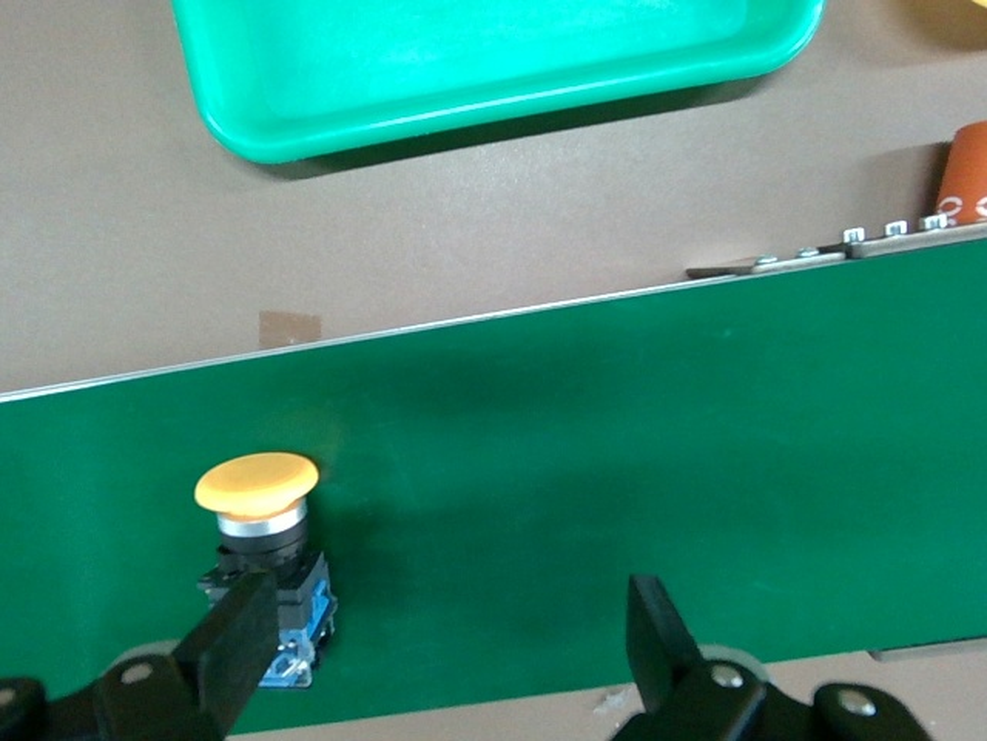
If this photo were flipped upside down, would the orange cylinder at (x=961, y=201) appear above the yellow button at (x=258, y=485)? no
If the gripper sweeps from the far right of the camera view to the far left, does it pass the yellow button at (x=258, y=485) after or before passing its current position? after
If someone pokes the left side of the orange cylinder at (x=961, y=201) from the camera's perspective, does it slide farther or closer with respect to the yellow button at (x=258, y=485)? farther
If y counts upward from the bottom of the image, does max(y of the orange cylinder at (x=961, y=201), y of the yellow button at (x=258, y=485)) equal the y of the orange cylinder at (x=961, y=201)? yes
